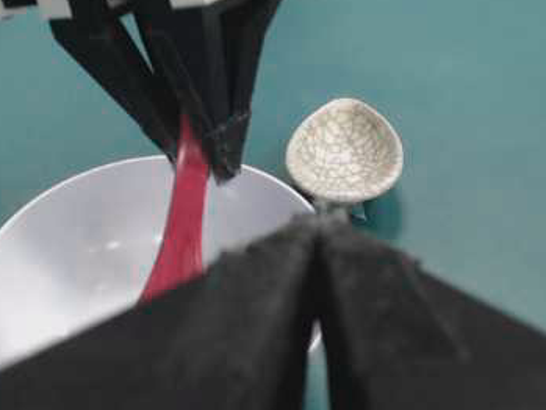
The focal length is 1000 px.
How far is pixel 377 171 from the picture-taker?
496 millimetres

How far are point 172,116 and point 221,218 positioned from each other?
0.16 meters

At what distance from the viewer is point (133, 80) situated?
28.2 cm

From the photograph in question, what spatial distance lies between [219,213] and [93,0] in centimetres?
19.2

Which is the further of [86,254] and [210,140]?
[86,254]

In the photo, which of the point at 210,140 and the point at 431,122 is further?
the point at 431,122

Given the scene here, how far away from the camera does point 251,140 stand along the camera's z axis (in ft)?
1.80

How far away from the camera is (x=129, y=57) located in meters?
0.28

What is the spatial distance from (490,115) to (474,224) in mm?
94

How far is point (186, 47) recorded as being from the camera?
26.7 centimetres

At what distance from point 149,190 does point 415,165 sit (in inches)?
6.00

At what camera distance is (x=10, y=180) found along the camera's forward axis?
1.733 feet

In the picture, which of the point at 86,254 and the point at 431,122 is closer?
the point at 86,254

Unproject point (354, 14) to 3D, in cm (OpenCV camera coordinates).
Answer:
(5.3, -12.3, 64.4)

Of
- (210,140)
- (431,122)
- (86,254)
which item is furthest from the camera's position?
(431,122)

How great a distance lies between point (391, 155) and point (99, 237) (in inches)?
5.97

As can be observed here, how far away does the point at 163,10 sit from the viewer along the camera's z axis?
0.26 metres

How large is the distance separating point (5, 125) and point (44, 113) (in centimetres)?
2.3

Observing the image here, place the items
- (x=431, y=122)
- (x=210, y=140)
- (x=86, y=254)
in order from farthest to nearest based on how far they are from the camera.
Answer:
(x=431, y=122), (x=86, y=254), (x=210, y=140)

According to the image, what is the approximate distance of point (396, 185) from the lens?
0.52m

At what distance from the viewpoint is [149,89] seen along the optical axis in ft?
0.94

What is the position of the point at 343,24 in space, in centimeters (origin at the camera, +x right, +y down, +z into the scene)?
(4.5, -11.6, 63.6)

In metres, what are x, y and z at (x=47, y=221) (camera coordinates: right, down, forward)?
(-0.097, 0.007, 0.432)
